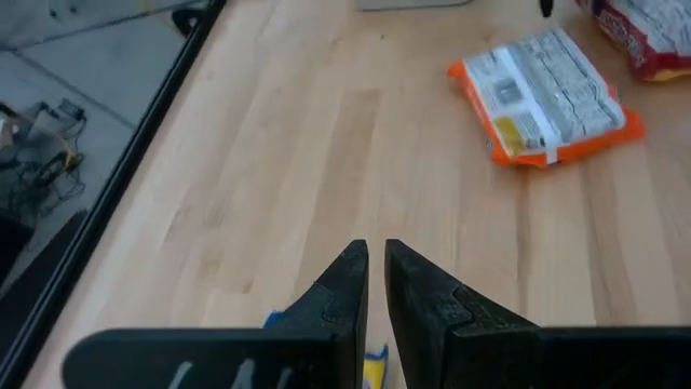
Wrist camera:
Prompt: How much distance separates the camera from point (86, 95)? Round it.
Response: 249 cm

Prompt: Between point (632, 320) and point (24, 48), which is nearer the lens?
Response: point (632, 320)

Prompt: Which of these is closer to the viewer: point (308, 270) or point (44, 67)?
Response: point (308, 270)

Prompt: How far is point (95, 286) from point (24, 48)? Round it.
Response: 416 cm

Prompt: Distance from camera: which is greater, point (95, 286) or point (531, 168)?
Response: point (95, 286)

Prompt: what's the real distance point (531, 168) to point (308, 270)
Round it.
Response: 22 cm

